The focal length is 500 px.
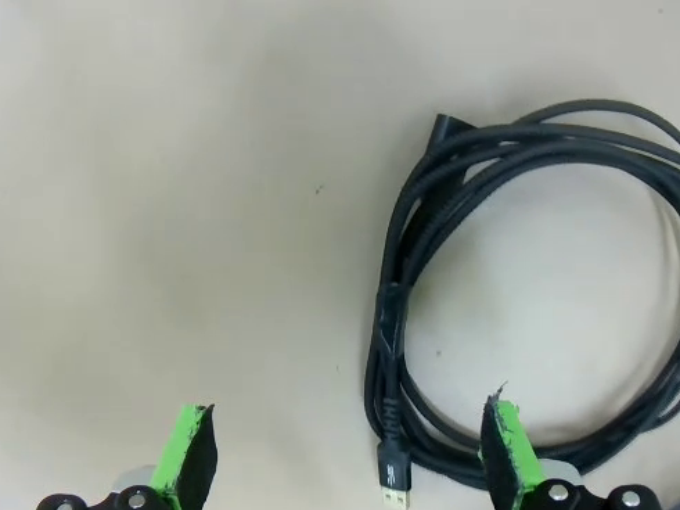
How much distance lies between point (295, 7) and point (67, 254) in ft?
0.46

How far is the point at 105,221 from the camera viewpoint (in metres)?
0.19

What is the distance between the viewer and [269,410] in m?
0.21

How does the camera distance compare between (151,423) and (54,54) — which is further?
(151,423)

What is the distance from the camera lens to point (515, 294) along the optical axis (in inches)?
7.94

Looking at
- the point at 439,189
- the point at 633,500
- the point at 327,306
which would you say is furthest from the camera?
the point at 327,306

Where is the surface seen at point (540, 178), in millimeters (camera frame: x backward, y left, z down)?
(-193, -82, -32)

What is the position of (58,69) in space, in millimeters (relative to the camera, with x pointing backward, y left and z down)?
(-183, 121, -81)

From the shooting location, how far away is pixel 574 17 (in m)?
0.18

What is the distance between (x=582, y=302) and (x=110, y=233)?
0.674 feet

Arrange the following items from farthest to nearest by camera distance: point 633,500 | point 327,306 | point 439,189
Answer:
point 327,306 > point 439,189 > point 633,500

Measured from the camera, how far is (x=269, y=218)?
0.641ft

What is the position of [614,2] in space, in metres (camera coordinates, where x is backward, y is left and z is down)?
(-0.179, -0.120, -0.114)

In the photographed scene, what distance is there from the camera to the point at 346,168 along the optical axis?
0.19m

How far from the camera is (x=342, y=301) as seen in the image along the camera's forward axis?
7.93 inches

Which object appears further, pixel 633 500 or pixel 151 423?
pixel 151 423

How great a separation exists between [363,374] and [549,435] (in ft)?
0.32

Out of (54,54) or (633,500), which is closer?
(633,500)

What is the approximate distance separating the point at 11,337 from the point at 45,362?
0.02m

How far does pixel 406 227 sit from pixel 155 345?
0.12 m

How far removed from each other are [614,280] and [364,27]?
15.2 cm

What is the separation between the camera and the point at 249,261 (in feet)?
0.65

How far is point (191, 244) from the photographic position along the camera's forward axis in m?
0.20
